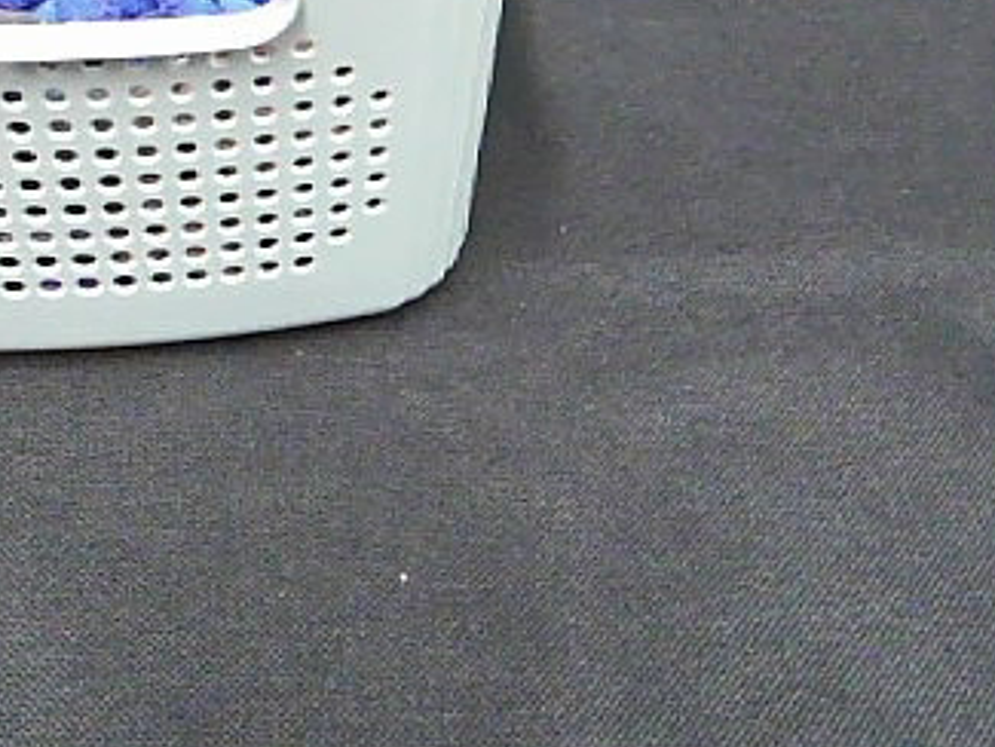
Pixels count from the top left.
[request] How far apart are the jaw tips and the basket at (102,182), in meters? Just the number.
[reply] 0.301
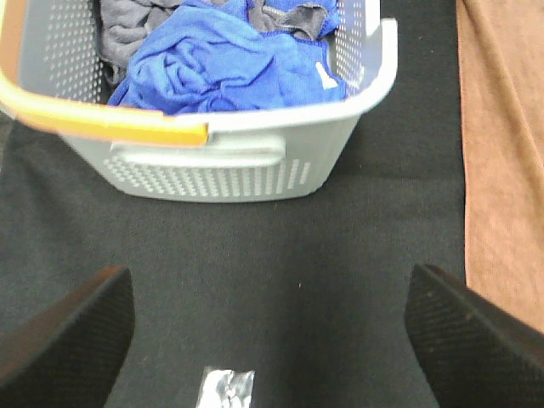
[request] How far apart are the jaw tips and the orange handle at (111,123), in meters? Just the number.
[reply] 0.177
